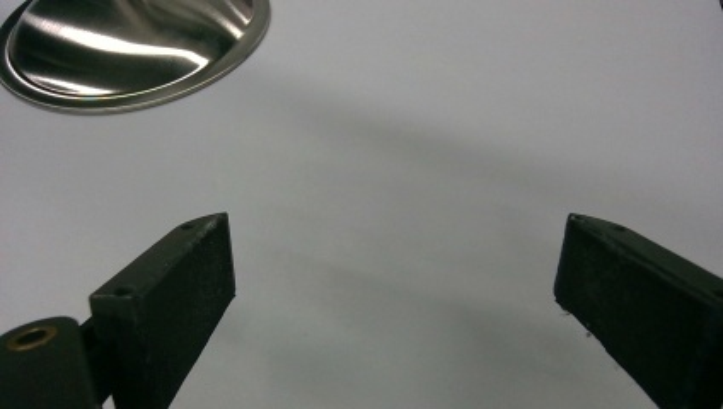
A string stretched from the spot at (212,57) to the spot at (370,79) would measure 0.08 m.
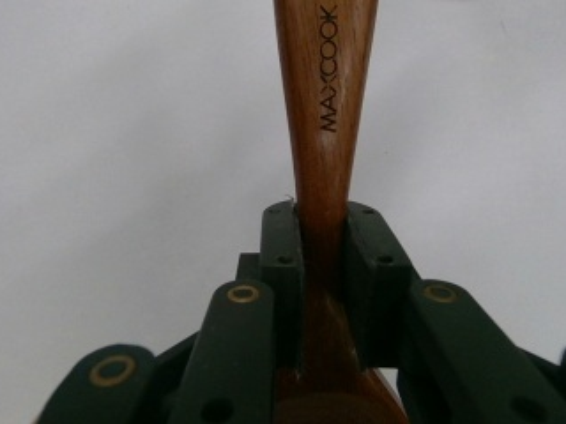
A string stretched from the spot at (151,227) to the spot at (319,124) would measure 0.11 m.
